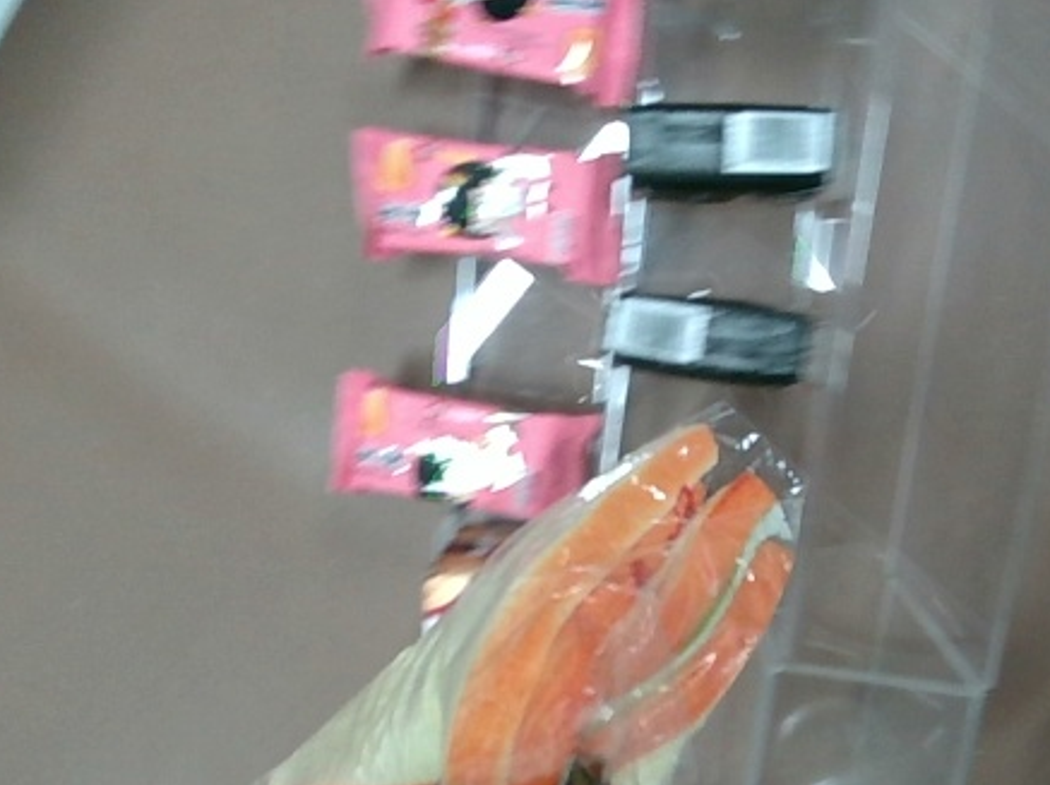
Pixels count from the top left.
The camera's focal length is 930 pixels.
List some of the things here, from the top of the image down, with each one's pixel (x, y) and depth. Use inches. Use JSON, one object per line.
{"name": "pink snack packet", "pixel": [424, 195], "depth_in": 16.1}
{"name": "pink snack packet", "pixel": [395, 440], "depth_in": 17.0}

